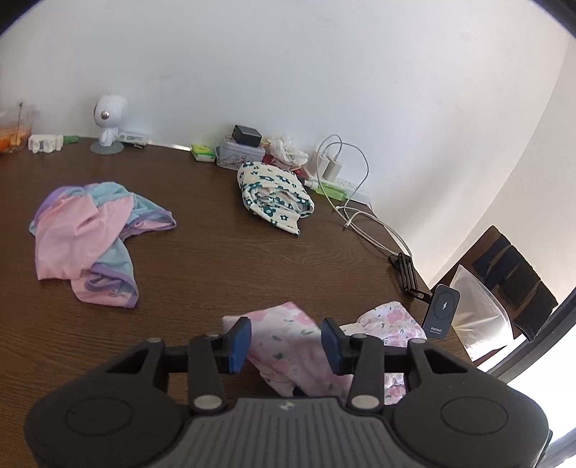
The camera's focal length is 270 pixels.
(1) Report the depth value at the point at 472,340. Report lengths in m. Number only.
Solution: 0.647
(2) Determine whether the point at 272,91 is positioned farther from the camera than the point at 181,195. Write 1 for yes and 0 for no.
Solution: 1
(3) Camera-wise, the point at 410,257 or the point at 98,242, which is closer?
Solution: point at 98,242
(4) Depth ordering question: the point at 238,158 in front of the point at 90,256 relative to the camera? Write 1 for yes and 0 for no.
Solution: 0
